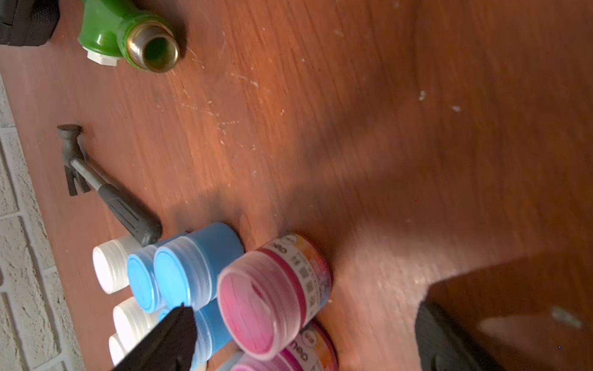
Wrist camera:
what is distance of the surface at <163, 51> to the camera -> 14.3 cm.
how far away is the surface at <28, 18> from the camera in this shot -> Roughly 25.0 cm from the viewpoint.
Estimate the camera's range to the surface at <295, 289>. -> I'd say 10.2 cm.
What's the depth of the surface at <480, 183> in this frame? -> It's about 7.5 cm away.
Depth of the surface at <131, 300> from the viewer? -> Estimated at 21.2 cm.
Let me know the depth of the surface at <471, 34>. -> 6.8 cm.
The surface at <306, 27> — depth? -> Looks like 9.8 cm.
